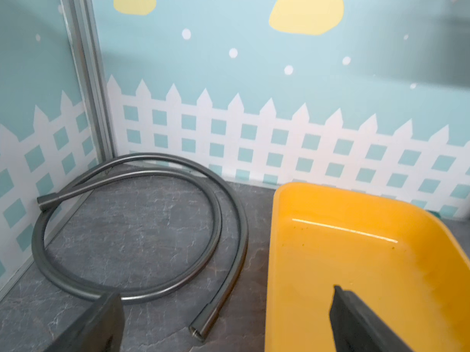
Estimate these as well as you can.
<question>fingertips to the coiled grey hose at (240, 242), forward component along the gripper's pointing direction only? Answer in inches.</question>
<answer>about 9.1 inches</answer>
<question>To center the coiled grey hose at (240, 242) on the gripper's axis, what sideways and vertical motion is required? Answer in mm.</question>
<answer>27 millimetres to the right, then 185 millimetres down</answer>
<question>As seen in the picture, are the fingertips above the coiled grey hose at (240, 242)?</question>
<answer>no</answer>
